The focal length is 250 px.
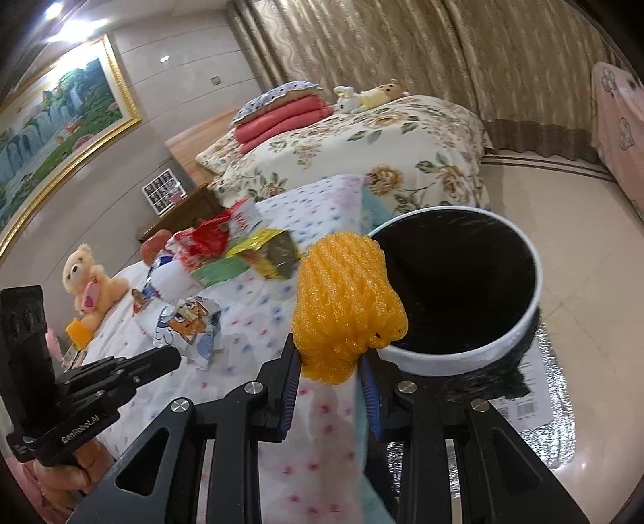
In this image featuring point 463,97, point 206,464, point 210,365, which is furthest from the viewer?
point 463,97

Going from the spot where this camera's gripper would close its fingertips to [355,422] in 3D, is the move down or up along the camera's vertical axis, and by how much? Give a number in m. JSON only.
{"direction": "down", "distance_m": 0.068}

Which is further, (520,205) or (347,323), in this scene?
(520,205)

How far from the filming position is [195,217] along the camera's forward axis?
1.34 m

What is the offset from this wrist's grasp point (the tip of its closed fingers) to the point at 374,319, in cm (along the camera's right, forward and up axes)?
(1.6, -4.1, 2.1)

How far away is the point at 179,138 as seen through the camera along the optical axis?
1.36 m

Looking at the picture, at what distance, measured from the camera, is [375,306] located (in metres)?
0.09

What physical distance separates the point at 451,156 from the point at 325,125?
65.3 cm

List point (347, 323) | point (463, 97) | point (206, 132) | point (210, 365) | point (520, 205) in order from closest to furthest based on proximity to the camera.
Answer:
point (347, 323) < point (210, 365) < point (520, 205) < point (463, 97) < point (206, 132)

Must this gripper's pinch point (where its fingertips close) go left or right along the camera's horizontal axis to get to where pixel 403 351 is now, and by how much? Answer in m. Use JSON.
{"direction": "right", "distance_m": 0.053}

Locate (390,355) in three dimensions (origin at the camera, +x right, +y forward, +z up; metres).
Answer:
(0.046, 0.170, -0.057)

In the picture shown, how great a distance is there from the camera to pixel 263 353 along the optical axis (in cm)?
18.9

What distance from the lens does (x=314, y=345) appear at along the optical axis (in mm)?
96

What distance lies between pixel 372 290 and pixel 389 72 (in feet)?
6.61

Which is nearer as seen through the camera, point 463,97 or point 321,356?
point 321,356

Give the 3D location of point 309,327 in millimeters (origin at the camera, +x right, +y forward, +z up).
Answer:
(-7, 96, -20)

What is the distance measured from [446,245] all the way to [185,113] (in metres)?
2.12

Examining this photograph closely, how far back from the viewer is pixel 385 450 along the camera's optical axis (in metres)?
0.31

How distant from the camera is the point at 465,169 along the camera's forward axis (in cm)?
64.4

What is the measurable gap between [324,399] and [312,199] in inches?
12.02

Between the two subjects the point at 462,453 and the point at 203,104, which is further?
the point at 203,104

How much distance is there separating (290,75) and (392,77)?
3.062ft

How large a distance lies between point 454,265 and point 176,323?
31.4cm

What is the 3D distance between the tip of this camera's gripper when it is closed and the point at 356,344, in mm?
38

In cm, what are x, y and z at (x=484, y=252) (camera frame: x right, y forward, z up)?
(18.9, 25.5, 2.9)

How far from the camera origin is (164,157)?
4.531ft

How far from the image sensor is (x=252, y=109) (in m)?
1.19
